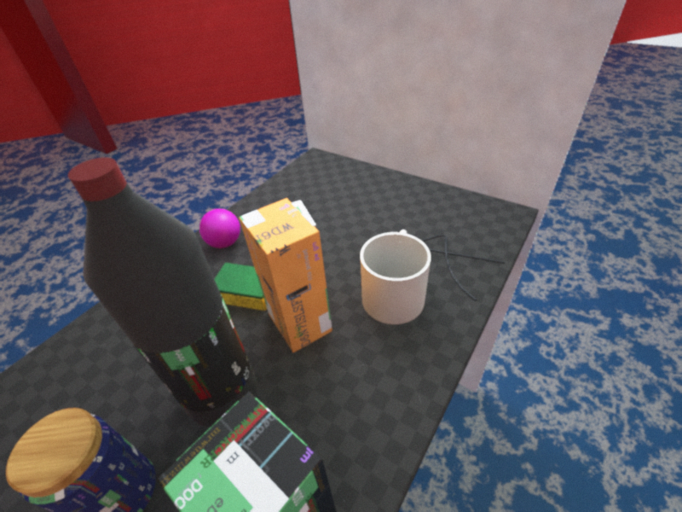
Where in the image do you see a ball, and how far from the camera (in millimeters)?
[219, 228], 618 millimeters

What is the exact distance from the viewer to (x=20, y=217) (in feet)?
6.54

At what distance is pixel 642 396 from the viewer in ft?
3.65

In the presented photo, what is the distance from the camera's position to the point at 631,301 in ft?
4.46

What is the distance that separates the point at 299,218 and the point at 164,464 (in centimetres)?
30.4

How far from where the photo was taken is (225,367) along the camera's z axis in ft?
1.26

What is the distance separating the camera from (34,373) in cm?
50.4

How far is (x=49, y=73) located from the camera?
221.2 cm

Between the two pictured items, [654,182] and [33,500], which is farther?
[654,182]

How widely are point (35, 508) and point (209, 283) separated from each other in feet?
1.01

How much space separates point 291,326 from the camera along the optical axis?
1.533 ft

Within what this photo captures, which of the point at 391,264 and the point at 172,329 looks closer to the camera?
the point at 172,329

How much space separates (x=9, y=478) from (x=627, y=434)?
4.326 feet

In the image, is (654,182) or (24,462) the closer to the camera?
(24,462)

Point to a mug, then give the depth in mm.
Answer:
(394, 263), 566 mm

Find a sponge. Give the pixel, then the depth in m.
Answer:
(240, 287), 0.549 m

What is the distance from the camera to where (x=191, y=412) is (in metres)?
0.42

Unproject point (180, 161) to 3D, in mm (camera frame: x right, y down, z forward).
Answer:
(-984, -577, 2323)

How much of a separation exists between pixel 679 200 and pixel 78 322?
2.31 meters

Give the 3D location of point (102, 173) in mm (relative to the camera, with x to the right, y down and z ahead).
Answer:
(-157, -54, 249)
